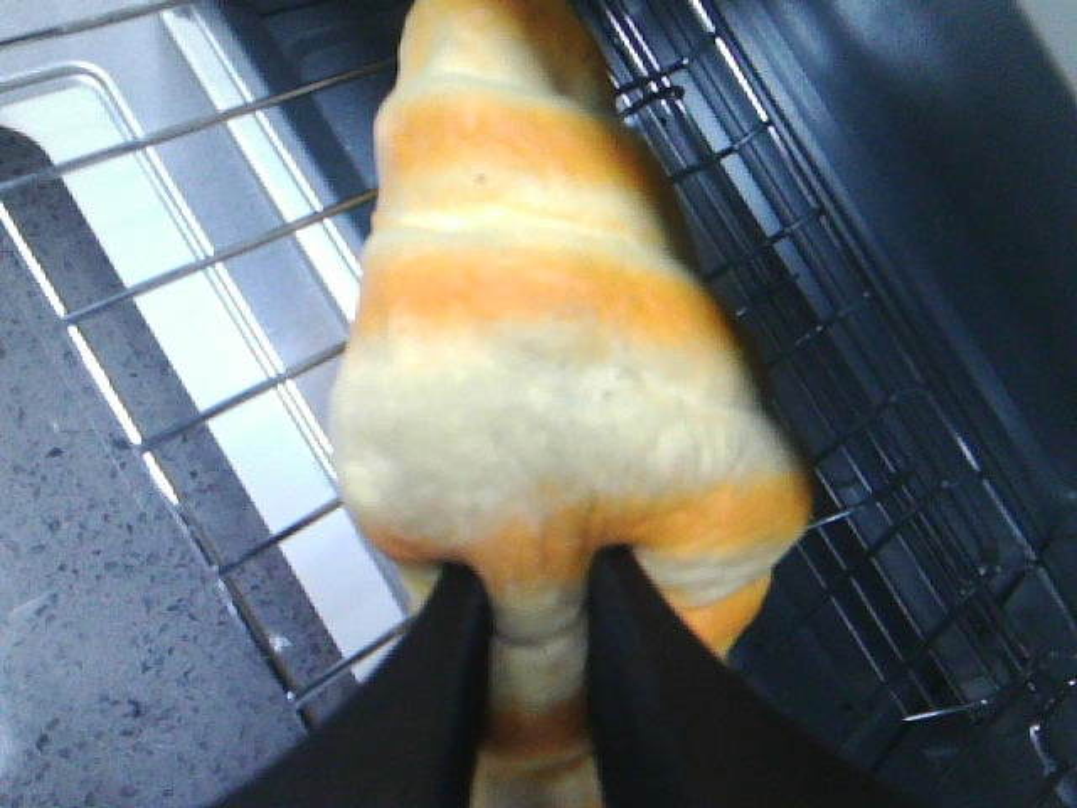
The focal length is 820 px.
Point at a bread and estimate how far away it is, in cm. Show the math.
Position in the image: (547, 403)
Opposite edges: (339, 476), (718, 309)
Size in the image = √((718 − 339)² + (476 − 309)²) = 414 px
True size ≈ 6.1 cm
Depth = focal length × true size / size in the image = 820 × 6.1 / 414 = 12.1 cm
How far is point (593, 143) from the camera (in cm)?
13.2
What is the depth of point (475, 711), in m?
0.090
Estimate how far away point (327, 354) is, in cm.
18.4
